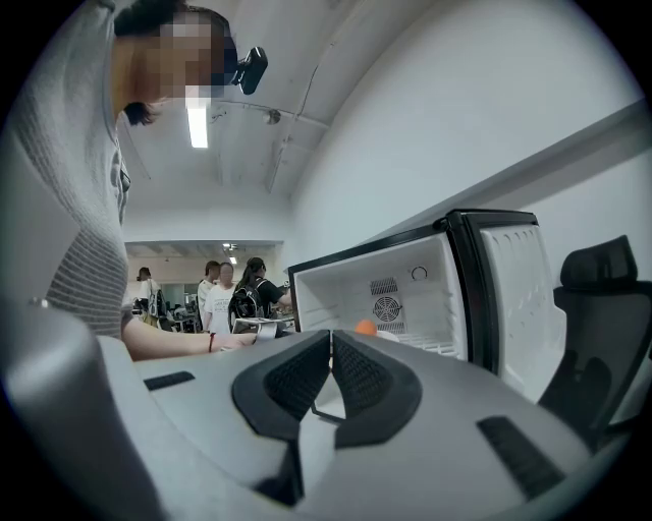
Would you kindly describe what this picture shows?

A wide-angle view from a gripper shows an open mini fridge with a round orange item near its opening, a person in a grey top on the left, and several people in the background.

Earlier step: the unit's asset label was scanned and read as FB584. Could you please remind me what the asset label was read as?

The asset label was read as FB584.

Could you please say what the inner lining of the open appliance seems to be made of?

White moulded plastic

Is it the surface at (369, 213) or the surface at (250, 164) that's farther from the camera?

surface at (250, 164)

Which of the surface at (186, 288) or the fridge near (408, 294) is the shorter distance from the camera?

fridge near (408, 294)

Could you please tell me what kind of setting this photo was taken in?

It appears to be a large indoor room with white walls and a white ceiling.

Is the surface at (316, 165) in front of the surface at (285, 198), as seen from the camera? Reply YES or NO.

YES

